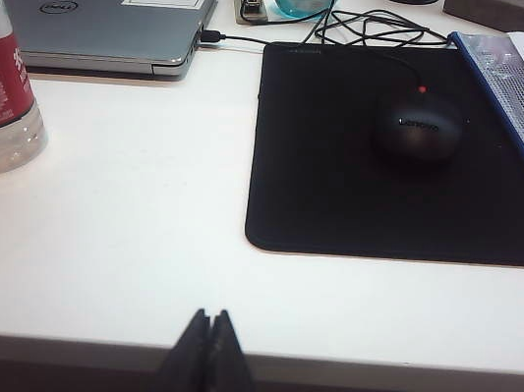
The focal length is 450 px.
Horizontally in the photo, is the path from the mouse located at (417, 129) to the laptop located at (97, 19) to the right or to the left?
left
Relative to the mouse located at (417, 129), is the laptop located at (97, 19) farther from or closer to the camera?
farther
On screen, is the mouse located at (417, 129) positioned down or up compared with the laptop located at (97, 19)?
down
